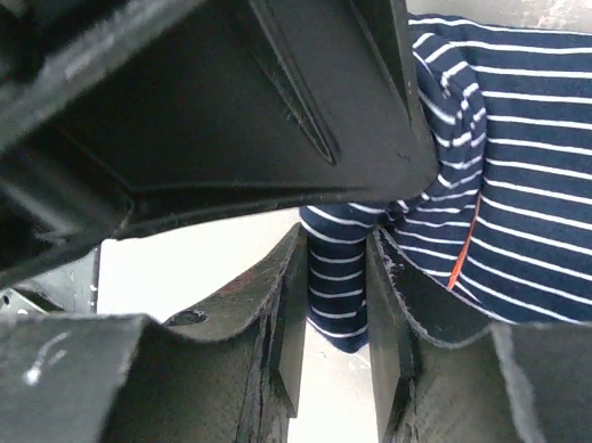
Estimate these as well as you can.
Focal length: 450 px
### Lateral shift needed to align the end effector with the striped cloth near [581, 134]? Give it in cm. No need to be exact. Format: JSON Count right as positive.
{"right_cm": 7}

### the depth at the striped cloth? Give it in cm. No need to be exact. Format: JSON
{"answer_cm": 12}

